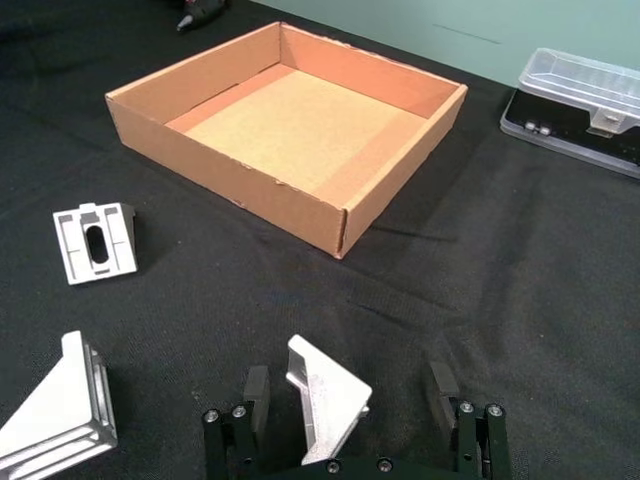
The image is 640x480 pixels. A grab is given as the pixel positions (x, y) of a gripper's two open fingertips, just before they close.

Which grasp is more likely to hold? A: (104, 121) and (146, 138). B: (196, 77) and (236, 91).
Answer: B

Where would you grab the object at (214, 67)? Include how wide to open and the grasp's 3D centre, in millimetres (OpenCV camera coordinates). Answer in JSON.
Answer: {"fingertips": [[382, 151], [442, 180]], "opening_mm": 51, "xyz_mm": [70, -57, 298]}

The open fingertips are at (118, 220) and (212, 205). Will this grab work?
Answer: No

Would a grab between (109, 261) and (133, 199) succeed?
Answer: No

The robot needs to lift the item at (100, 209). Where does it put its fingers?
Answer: [[48, 250], [154, 232]]

